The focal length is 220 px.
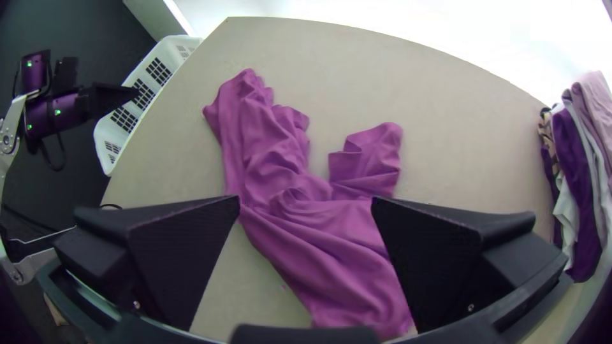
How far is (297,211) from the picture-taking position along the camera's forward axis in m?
0.266

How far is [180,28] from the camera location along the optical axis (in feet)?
2.821

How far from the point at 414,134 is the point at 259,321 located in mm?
367

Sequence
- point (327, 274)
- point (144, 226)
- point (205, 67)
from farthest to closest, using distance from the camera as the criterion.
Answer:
point (205, 67), point (327, 274), point (144, 226)

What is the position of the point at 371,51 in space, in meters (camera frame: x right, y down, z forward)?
(0.128, -0.188, 0.394)

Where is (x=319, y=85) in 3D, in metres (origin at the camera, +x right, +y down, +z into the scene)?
(0.023, -0.109, 0.385)

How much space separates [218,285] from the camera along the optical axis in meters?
0.275

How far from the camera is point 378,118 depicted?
33.1cm

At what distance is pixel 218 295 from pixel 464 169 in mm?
425

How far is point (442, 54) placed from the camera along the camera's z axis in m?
0.355

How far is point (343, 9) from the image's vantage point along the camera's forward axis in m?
0.484

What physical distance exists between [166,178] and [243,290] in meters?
0.276

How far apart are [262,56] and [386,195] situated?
38.9 cm

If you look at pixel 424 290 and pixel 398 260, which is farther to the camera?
pixel 398 260

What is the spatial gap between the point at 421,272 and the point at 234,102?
1.353 ft

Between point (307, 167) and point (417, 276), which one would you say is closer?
point (417, 276)

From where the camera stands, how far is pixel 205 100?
1.474 feet

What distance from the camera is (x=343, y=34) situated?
0.433m

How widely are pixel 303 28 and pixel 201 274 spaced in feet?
1.734

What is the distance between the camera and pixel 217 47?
53.8cm

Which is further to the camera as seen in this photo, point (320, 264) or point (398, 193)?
point (398, 193)

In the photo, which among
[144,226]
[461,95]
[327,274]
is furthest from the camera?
[461,95]

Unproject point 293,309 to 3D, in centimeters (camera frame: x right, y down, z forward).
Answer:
(-1.8, 22.6, 24.0)
